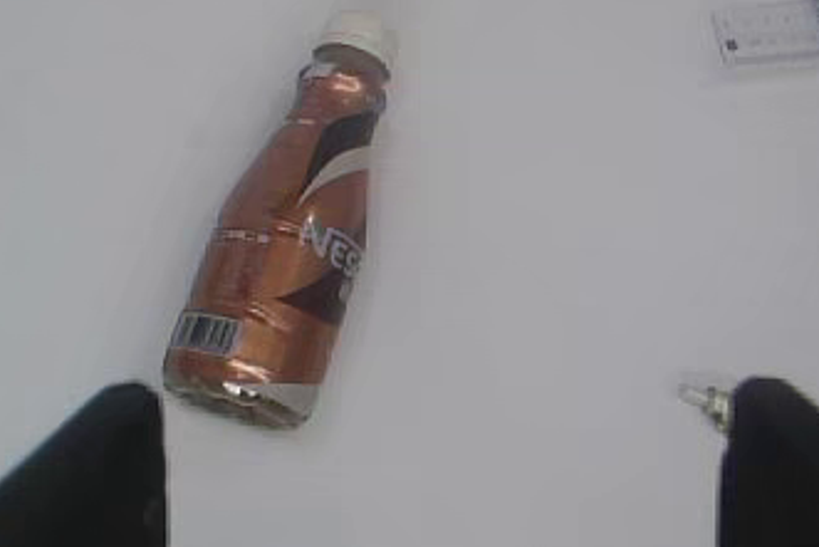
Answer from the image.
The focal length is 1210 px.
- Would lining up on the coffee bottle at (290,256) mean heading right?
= Nope
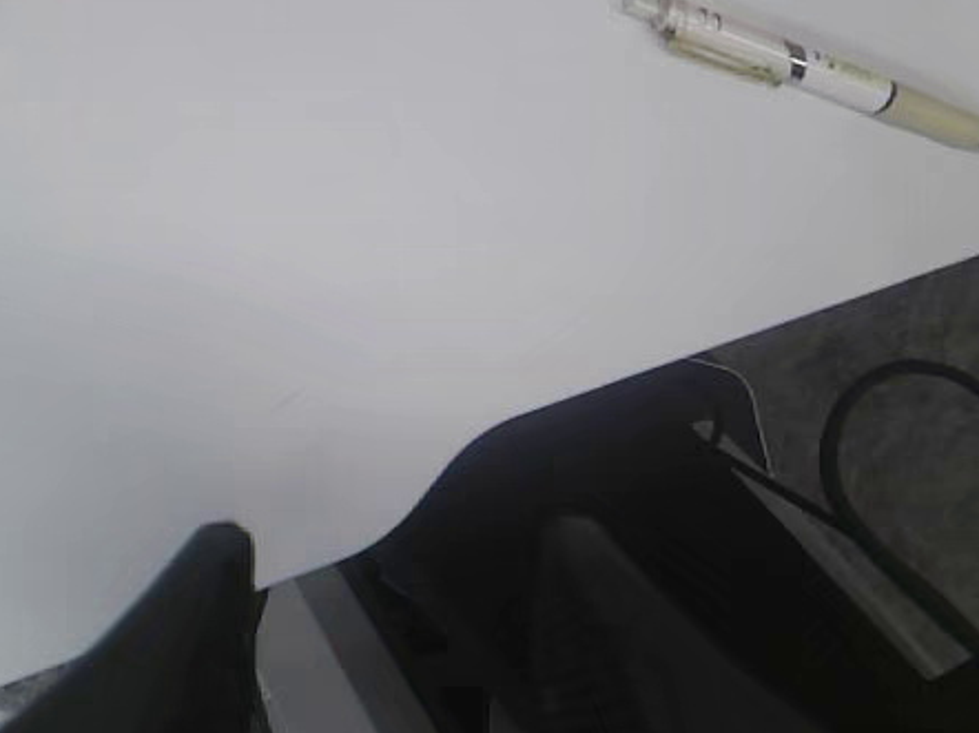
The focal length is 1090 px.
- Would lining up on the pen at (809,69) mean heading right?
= Yep
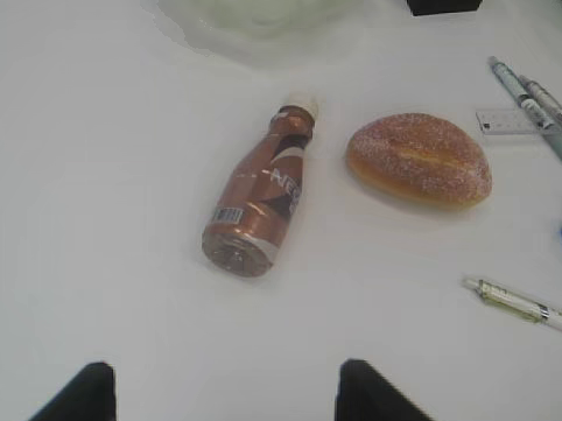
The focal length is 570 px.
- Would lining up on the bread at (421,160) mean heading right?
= Yep
